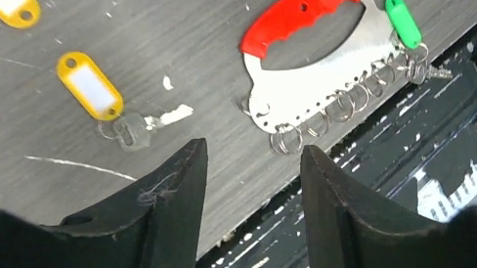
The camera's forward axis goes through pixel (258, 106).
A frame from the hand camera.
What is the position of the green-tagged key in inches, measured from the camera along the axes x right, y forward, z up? 4.6, 12.6, 3.1
